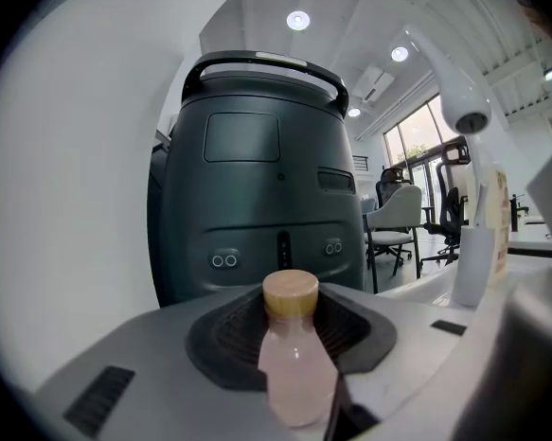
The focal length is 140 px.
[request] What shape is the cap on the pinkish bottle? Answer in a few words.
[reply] Round, like a short cylinder
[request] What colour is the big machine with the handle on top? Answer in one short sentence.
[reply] It is a very dark green, almost black.
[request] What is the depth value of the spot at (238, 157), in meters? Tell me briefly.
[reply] About 0.267 m from the camera.
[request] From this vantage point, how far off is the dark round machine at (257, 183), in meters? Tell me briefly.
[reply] Looks like 0.273 m.
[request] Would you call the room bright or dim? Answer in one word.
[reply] Bright
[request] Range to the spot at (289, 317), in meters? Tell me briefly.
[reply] Estimated at 0.078 m.
